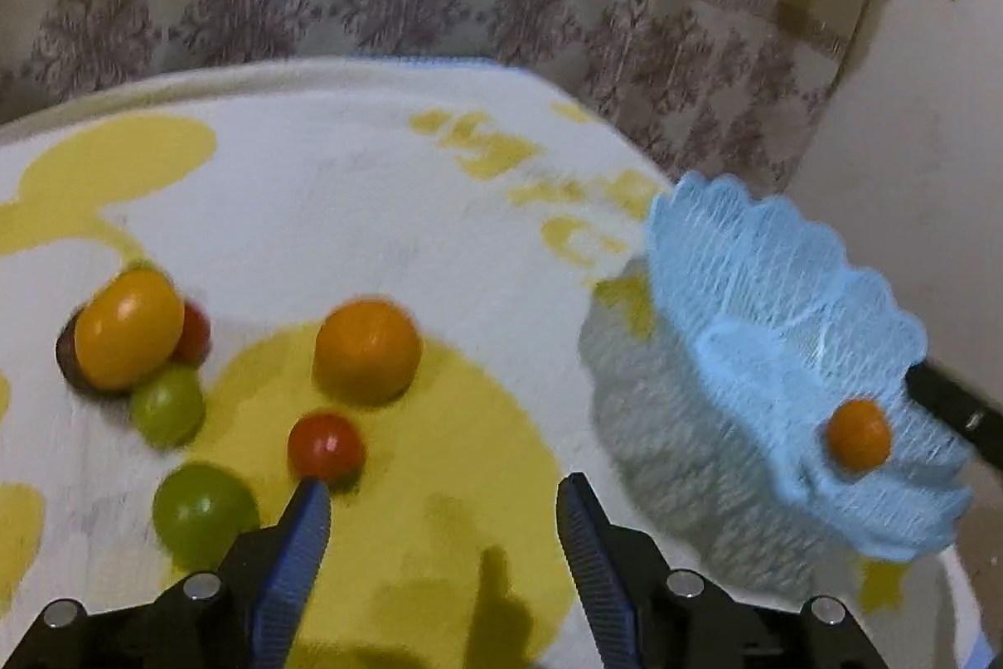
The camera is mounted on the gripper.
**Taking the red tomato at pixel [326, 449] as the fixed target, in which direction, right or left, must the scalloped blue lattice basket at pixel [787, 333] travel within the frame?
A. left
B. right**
A.

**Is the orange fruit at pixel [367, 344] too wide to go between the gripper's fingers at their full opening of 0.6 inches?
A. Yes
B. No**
A.

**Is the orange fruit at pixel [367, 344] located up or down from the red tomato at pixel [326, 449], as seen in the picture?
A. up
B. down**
A.

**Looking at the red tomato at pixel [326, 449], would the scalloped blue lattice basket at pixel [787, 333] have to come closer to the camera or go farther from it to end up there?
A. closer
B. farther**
A.

